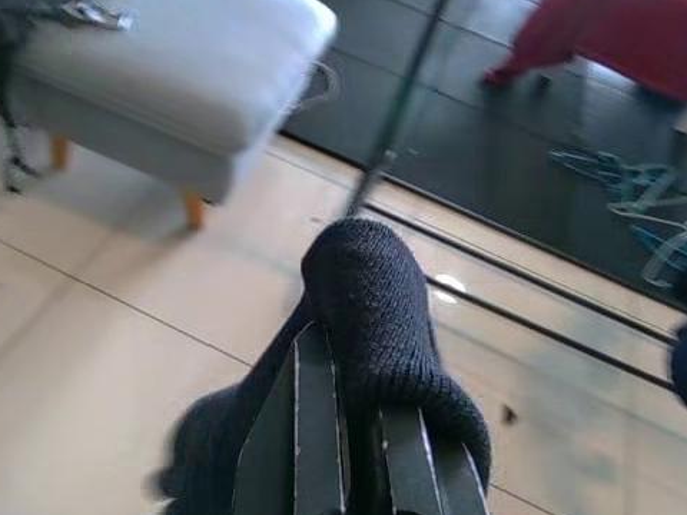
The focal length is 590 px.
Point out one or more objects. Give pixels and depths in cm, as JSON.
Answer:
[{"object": "fabric", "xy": [375, 305], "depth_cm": 8.8}]

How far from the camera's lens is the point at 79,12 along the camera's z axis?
917 mm

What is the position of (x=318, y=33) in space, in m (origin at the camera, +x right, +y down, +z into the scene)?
(-0.050, -0.438, 1.135)

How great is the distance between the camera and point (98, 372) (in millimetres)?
924

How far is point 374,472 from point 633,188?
1.761 m

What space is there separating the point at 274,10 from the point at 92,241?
1.832 feet

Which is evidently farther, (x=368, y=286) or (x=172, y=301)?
(x=172, y=301)

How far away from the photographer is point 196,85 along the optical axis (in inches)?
35.88

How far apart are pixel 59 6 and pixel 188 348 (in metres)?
0.597

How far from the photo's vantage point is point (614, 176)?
64.65 inches

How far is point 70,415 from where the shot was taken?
2.882ft

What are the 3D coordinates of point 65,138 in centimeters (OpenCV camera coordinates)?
(-49.5, -21.3, 100.1)

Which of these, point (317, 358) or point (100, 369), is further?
point (100, 369)

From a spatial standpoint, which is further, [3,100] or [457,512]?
[3,100]

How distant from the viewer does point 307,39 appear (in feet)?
3.610

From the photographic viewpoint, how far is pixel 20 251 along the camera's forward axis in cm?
100.5

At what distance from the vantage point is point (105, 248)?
1060mm

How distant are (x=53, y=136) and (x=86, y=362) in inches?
18.20
